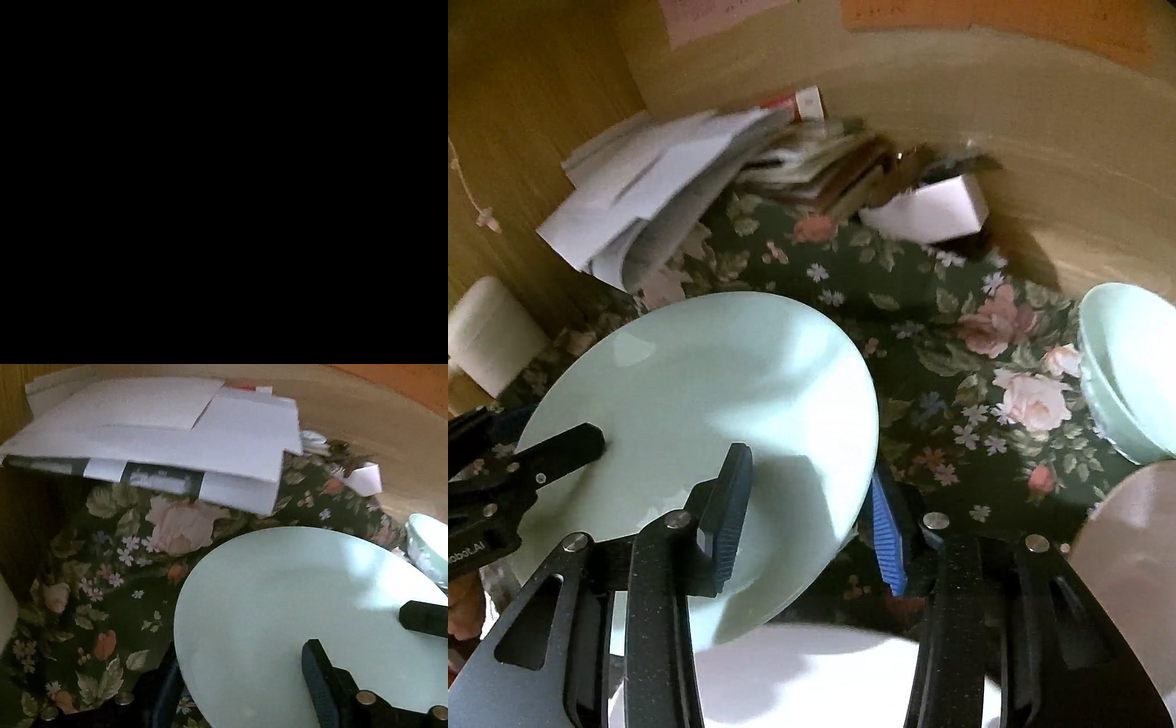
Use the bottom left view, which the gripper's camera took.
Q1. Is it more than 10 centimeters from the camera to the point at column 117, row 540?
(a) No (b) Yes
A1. (b)

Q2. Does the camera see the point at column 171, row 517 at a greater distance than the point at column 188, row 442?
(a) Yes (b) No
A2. (a)

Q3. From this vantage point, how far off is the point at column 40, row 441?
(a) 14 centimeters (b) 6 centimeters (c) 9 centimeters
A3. (a)

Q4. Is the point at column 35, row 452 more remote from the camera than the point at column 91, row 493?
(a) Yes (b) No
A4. (b)

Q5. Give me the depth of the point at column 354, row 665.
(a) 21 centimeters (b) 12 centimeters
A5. (b)

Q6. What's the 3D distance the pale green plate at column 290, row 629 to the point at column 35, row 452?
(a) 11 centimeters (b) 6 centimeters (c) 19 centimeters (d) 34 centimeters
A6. (c)

